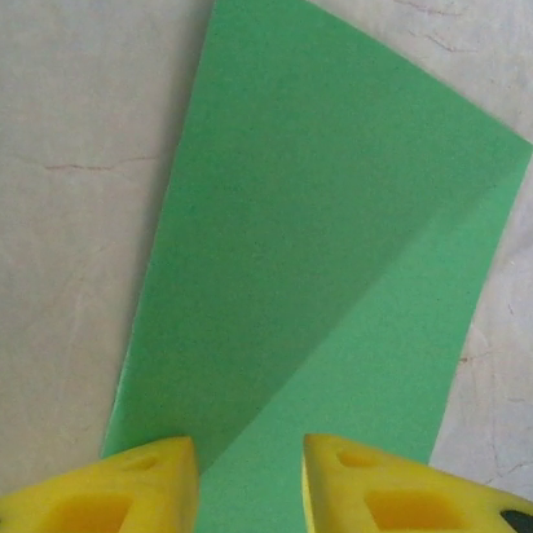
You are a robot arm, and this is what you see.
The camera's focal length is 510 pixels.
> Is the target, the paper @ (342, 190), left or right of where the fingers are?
right
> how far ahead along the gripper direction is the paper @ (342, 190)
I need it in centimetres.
2.7
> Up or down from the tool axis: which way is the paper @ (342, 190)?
up
